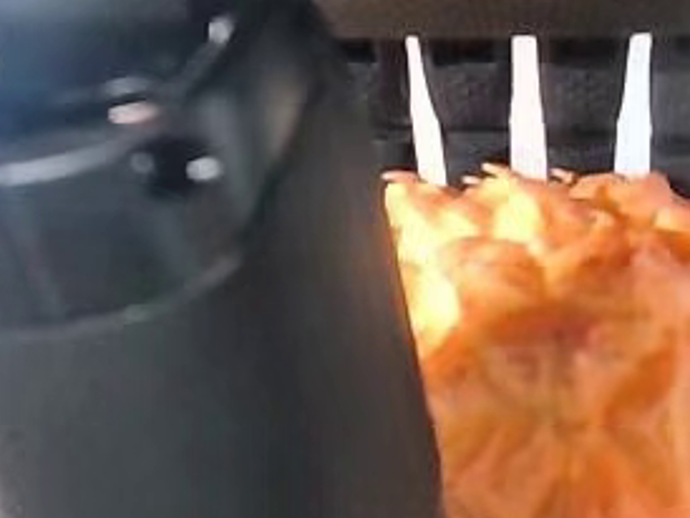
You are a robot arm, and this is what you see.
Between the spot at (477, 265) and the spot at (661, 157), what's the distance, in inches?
Roughly 1.5in
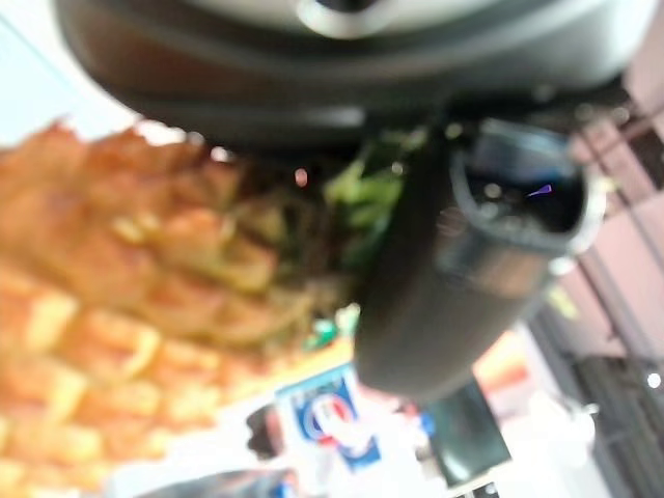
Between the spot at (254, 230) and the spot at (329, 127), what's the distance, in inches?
Roughly 1.0in
